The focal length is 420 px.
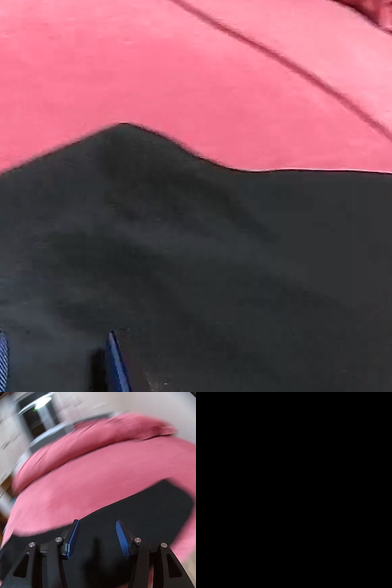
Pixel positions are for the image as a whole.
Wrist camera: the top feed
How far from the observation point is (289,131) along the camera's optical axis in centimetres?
33.4

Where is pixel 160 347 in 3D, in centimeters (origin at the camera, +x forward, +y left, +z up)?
(13.4, 1.0, -5.1)

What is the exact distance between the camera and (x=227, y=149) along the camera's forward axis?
286 millimetres

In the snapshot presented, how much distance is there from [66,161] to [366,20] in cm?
96.3

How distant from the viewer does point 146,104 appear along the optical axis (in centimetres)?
29.1

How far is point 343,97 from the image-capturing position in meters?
0.432

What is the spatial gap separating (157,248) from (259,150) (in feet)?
0.519

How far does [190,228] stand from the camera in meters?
0.176

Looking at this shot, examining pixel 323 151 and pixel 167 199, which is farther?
pixel 323 151

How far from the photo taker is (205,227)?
0.178 metres

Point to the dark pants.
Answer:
(65, 264)

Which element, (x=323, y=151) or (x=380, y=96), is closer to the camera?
(x=323, y=151)

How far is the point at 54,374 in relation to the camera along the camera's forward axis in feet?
0.373

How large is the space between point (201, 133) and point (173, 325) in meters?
0.171

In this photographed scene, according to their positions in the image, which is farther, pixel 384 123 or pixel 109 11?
pixel 384 123

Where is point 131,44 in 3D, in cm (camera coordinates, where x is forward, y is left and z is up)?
(34.7, 5.0, 13.2)

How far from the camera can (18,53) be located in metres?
0.286

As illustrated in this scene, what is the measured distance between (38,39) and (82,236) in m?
0.223
